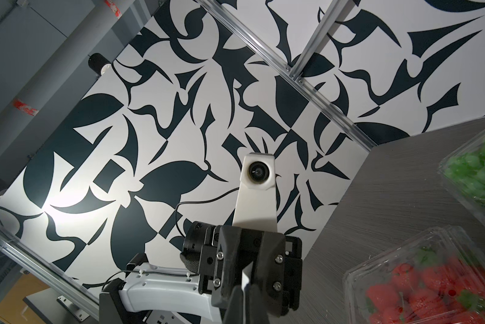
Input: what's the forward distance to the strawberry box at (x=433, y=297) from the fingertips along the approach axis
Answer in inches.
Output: 4.6 inches.
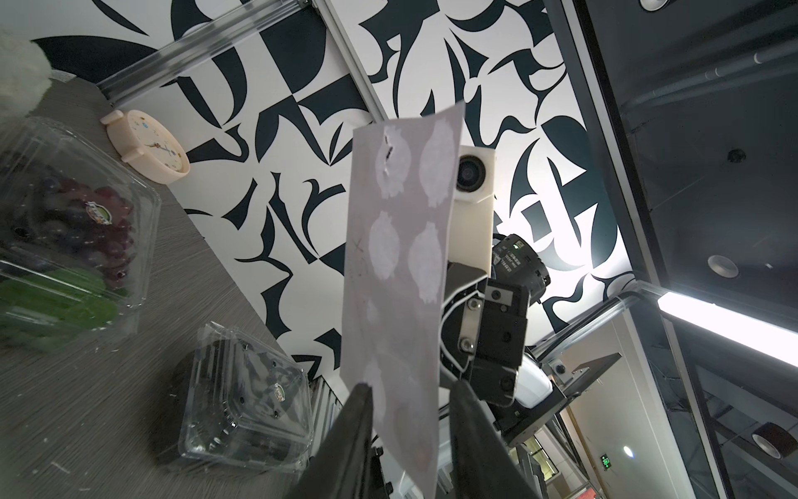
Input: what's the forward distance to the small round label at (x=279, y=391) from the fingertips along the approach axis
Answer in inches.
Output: 8.3 inches.
